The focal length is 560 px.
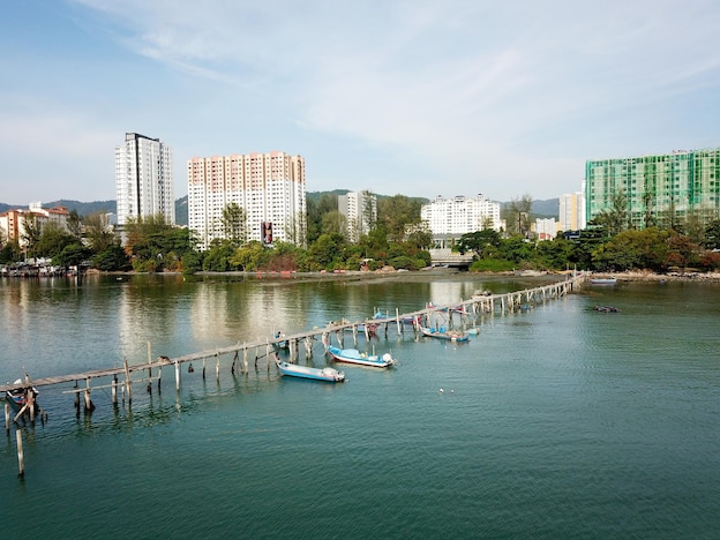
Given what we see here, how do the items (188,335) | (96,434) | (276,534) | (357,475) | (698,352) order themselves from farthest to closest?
1. (188,335)
2. (698,352)
3. (96,434)
4. (357,475)
5. (276,534)

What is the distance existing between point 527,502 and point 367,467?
5.81 m

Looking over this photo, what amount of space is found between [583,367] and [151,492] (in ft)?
87.3

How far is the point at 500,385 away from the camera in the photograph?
3104 cm

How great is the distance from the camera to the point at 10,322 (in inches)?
2195

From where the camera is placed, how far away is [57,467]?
69.2 feet

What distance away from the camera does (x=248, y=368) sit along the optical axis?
115 ft

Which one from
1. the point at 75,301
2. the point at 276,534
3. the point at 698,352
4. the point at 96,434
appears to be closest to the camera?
the point at 276,534

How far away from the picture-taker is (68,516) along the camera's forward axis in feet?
58.7

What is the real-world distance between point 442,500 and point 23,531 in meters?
13.1

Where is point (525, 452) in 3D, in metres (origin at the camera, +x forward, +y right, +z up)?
(22.18, 6.52, -7.21)

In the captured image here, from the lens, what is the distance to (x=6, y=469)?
20982mm

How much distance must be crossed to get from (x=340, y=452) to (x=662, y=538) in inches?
443

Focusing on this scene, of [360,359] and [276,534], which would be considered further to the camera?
[360,359]

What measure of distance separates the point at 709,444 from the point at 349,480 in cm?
1482

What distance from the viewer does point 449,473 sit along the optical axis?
20544 millimetres

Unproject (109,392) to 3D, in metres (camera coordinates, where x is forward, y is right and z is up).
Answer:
(29.98, -13.35, -6.55)

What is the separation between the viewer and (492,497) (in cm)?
1892

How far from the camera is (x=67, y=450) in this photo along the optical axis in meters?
22.6

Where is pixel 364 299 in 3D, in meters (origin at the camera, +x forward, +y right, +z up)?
(73.56, 0.53, -3.87)

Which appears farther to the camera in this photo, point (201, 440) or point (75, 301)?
point (75, 301)

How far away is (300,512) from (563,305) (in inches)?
2186

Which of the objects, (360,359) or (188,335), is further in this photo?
(188,335)
